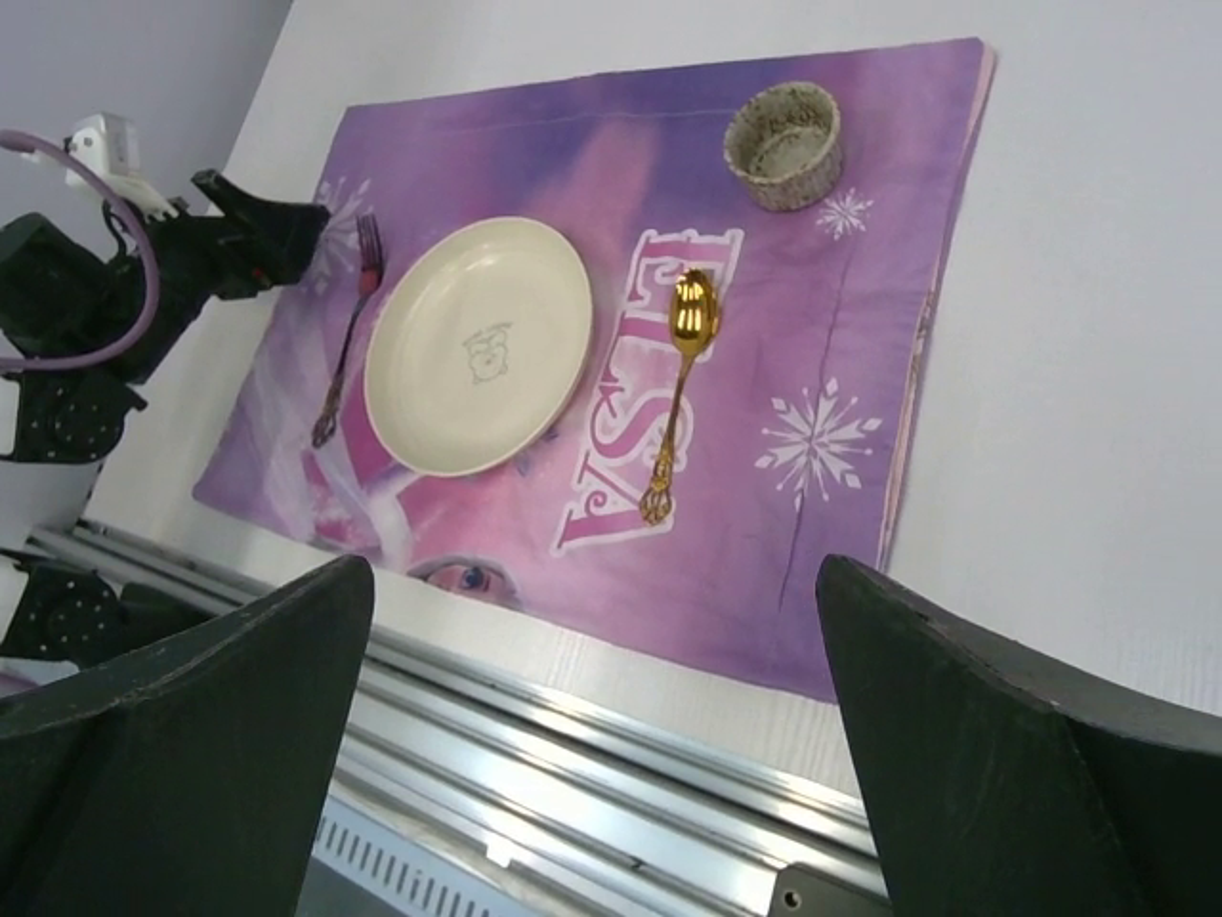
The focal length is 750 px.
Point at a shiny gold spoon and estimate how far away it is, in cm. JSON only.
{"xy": [694, 304], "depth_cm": 47.3}
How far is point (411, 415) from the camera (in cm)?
56.4
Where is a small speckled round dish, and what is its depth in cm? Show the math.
Position in the image: (783, 138)
Endpoints: (782, 85), (782, 211)
Size in pixels = 211 - 85 = 126 px
Physical size ≈ 7.8 cm
Depth = focal length × physical size / size in pixels = 750 × 7.8 / 126 = 46.4 cm
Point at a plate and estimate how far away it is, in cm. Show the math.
Position in the image: (482, 333)
Endpoints: (383, 444), (575, 252)
Size in pixels = √((575 - 383)² + (444 - 252)²) = 272 px
Physical size ≈ 19.6 cm
Depth = focal length × physical size / size in pixels = 750 × 19.6 / 272 = 54.0 cm
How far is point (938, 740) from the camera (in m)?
0.097
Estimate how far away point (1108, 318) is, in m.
0.379
